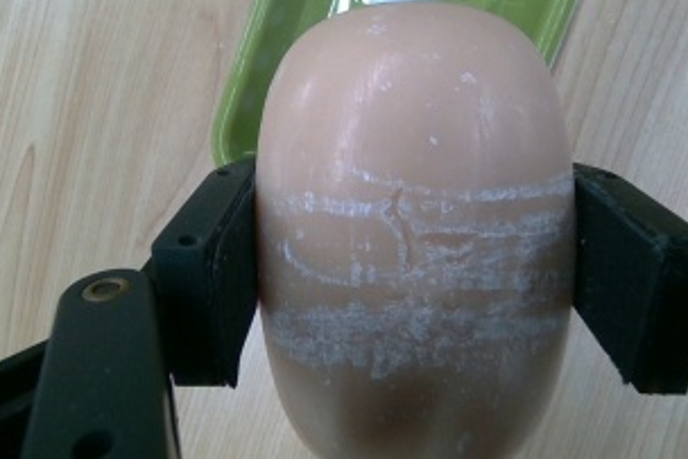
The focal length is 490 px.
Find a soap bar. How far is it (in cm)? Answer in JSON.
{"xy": [417, 249], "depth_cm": 6.8}
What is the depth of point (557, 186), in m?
0.073
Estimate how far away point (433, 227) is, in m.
0.068
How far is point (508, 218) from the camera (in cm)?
6.9
